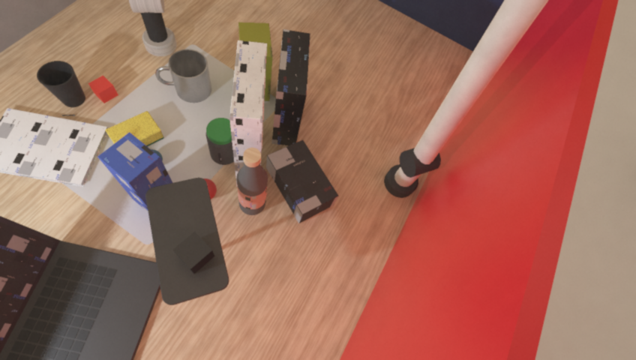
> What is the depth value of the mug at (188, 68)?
About 35.8in.
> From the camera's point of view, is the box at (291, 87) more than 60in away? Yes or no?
No.
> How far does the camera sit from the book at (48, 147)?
About 30.9in.
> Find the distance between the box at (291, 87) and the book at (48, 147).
About 21.8in.
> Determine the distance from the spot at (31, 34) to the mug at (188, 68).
About 16.1in.
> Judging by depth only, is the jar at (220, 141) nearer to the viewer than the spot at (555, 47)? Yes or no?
No.
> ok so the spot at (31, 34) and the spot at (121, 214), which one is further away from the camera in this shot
The spot at (31, 34).
